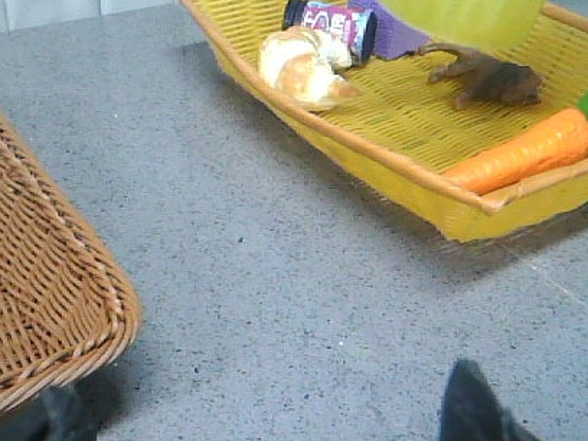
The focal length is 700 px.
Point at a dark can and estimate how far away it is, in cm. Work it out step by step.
Position in the image: (353, 26)
Edges: (282, 21), (373, 38)
Apparent size = √((373 - 282)² + (38 - 21)²) = 93 px
Actual size ≈ 8.3 cm
Depth = focal length × actual size / apparent size = 700 × 8.3 / 93 = 62.5 cm
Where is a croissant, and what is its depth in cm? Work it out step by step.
Position in the image: (299, 56)
Edges: (265, 38), (357, 95)
Apparent size = √((357 - 265)² + (95 - 38)²) = 108 px
Actual size ≈ 8.9 cm
Depth = focal length × actual size / apparent size = 700 × 8.9 / 108 = 57.7 cm
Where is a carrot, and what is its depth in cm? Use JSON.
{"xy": [584, 128], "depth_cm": 50.3}
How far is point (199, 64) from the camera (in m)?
0.663
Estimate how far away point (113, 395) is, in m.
0.369
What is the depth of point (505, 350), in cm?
40.9
